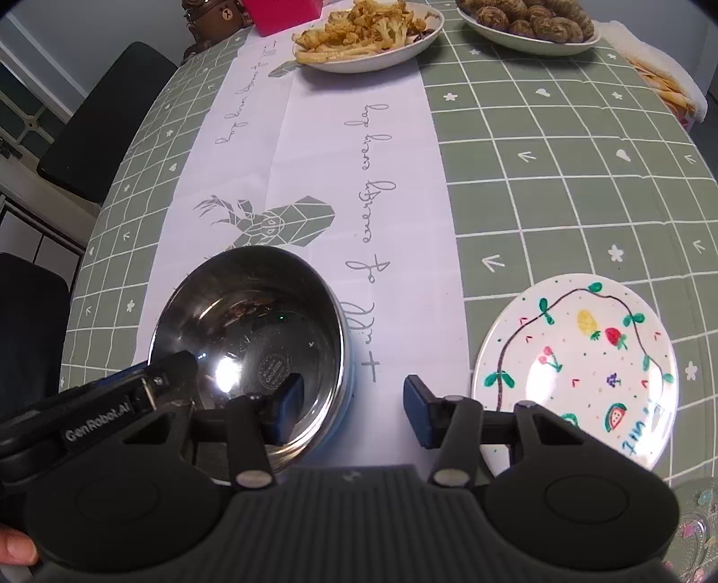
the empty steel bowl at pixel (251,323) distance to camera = 0.186 meters
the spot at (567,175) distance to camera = 0.218 meters
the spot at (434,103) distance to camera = 0.280 meters
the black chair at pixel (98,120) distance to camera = 0.424 meters
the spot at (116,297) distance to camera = 0.315 meters
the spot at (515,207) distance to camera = 0.222 meters
